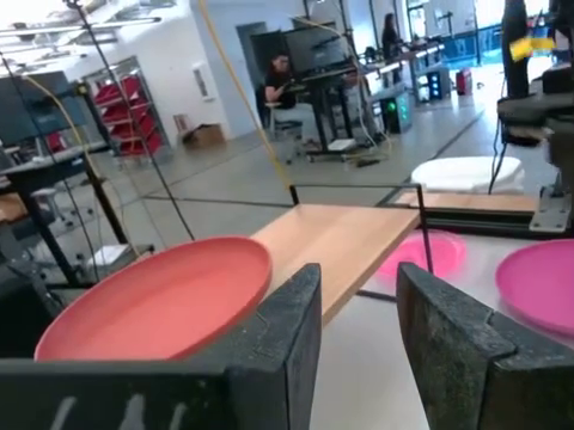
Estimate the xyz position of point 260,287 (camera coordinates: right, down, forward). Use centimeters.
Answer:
(-2.1, 5.8, 31.3)

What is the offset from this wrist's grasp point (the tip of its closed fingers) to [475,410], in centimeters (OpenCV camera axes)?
(1.0, 1.3, -4.7)

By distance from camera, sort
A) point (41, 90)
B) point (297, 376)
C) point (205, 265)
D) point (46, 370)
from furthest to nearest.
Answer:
1. point (41, 90)
2. point (205, 265)
3. point (297, 376)
4. point (46, 370)

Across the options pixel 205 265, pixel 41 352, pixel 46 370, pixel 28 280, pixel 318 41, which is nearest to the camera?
pixel 46 370

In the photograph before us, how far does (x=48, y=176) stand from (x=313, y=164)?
102.31 inches

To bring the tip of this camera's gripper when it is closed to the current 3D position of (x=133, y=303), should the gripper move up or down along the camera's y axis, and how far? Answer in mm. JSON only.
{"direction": "down", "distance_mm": 61}

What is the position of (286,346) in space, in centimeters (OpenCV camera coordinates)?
(0.0, 2.1, 6.1)

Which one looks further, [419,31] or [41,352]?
[419,31]

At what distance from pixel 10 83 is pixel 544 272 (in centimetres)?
292.1

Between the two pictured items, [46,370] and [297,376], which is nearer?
[46,370]

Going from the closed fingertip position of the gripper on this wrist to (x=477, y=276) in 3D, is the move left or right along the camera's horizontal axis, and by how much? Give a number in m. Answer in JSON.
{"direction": "right", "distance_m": 0.271}

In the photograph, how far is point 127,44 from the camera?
20.153 ft

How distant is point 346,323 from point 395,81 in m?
4.85

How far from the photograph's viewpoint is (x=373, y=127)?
4.62 metres

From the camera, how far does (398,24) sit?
464.3cm

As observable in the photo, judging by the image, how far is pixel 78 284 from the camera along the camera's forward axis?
296.0 cm

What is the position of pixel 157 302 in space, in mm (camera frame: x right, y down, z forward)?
(-116, 79, 362)

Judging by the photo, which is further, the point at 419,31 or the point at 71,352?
the point at 419,31

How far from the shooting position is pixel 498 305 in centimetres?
49.4

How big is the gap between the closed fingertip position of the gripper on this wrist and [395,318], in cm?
46.4

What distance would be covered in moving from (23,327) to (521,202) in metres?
2.43

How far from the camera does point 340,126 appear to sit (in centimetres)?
471.9

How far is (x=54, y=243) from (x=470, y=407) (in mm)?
3359

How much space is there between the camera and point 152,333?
0.32 metres

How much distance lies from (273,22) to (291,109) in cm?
186.4

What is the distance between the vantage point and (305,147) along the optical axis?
4864mm

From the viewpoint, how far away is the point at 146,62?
6.21m
